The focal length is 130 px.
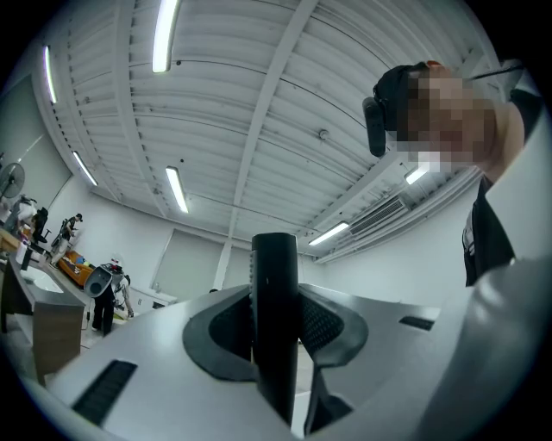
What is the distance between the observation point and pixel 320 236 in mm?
2776

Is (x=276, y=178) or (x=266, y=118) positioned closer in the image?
(x=266, y=118)

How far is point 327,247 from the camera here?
152.60 inches

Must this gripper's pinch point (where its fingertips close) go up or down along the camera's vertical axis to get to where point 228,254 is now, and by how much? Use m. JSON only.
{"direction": "down", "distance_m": 0.873}

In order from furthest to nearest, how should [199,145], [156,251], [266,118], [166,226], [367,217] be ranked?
[166,226] > [156,251] > [367,217] > [199,145] > [266,118]

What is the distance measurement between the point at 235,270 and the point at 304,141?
3.412 metres

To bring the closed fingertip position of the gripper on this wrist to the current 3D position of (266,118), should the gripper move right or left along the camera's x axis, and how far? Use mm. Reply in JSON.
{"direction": "left", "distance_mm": 81}

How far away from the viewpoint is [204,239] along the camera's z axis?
11.354 ft

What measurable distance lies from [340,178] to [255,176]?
130.8 cm

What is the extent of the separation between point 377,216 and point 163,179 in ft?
14.172

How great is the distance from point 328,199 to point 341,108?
1466mm

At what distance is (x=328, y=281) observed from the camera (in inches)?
153.61

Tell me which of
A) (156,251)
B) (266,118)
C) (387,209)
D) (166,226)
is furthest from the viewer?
(166,226)

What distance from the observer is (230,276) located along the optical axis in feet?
10.855

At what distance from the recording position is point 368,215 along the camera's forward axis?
7.427 feet

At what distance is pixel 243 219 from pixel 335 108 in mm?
2735

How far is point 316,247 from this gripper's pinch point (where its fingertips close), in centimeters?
423.5

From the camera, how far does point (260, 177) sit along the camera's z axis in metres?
1.975

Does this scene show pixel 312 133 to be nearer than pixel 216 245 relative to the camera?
Yes

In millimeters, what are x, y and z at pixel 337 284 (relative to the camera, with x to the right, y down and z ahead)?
(1981, 1933, 3492)

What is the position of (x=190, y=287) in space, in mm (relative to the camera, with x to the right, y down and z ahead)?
(-2069, 1657, 2738)

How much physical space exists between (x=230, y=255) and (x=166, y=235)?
6.283 ft

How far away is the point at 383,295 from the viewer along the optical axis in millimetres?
2114

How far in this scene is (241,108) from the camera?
3.750 feet

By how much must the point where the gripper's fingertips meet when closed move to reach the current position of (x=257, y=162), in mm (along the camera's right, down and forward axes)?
(-225, -901, 1642)

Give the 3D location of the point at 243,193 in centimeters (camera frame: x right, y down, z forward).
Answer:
(-53.5, -52.1, 233.3)

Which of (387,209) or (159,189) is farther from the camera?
(159,189)
